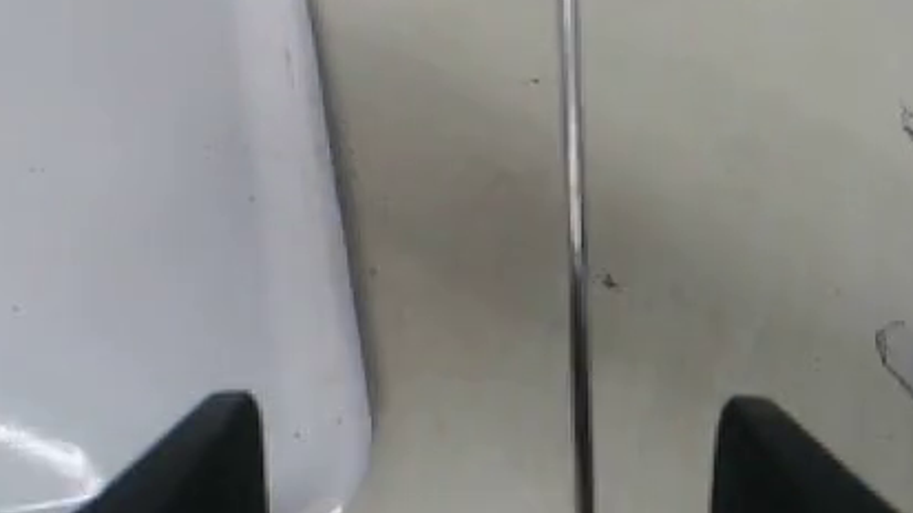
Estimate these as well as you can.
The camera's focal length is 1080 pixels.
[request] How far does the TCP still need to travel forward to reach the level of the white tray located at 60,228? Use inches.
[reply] 5.6 in
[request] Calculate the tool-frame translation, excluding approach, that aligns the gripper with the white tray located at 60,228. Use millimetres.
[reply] Left by 104 mm, down by 32 mm
